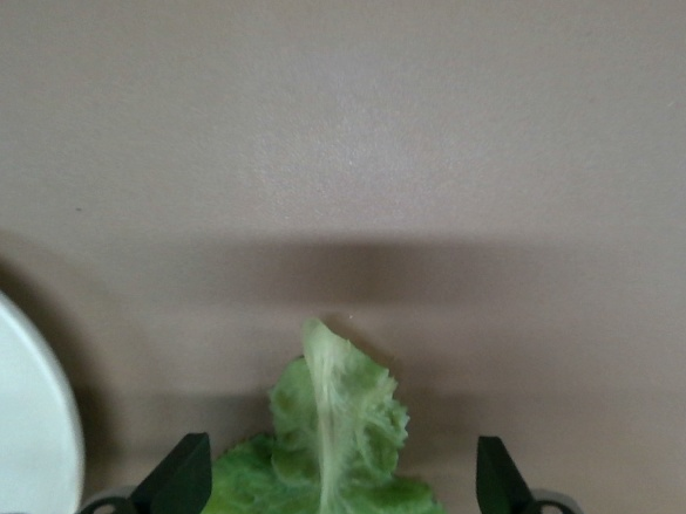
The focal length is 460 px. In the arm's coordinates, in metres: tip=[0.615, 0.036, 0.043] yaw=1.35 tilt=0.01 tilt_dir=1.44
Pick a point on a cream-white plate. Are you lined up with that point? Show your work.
Cream-white plate: pixel (40, 424)
Where the gripper would land: (351, 415)
Gap right in the image ≈ -0.141 m
Gap up in the image ≈ -0.006 m
Image right, in the arm's axes = (cos(yaw), sin(yaw)) = (cos(1.35), sin(1.35)) = (0.219, 0.976)
Image up, in the arm's axes = (-sin(yaw), cos(yaw)) = (-0.976, 0.219)
Move = gap right × image right + gap up × image up = -0.141 × (0.219, 0.976) + (-0.006) × (-0.976, 0.219) = (-0.025, -0.139) m
Target = tip + move = (0.615, 0.036) + (-0.025, -0.139) = (0.590, -0.103) m
Length of the move = √((-0.025)² + (-0.139)²) = 0.141 m
Lined up (within 0.02 m)? 0.141 ≥ 0.02, so no
